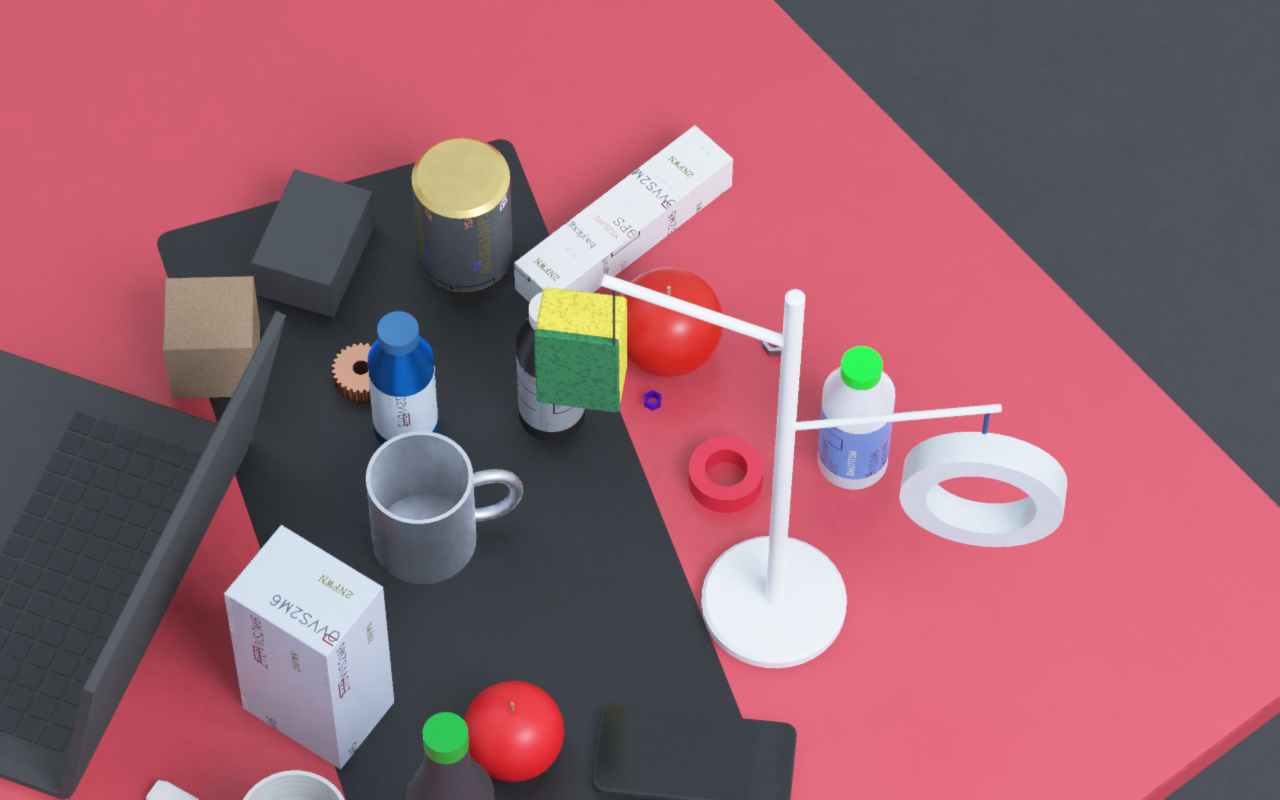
From the viewpoint of this photo, the box near (628,218) is 3.19 meters away.
The camera is separated from the mug near (428,506) by 3.10 meters.
From the viewpoint of this photo, point (391,335) is 3.02 meters away.
The real-world distance between point (130,376) and the nut near (655,396) is approximately 0.40 meters.
In the real scene, the box near (628,218) and the mug near (428,506) are separated by 0.28 meters, point to point.
The segment joining point (391,335) and point (197,396) has a length of 0.21 meters.
In this image, the depth of the nut near (655,396) is roughly 3.15 meters.
The distance from the camera to point (197,396) is 3.15 meters.
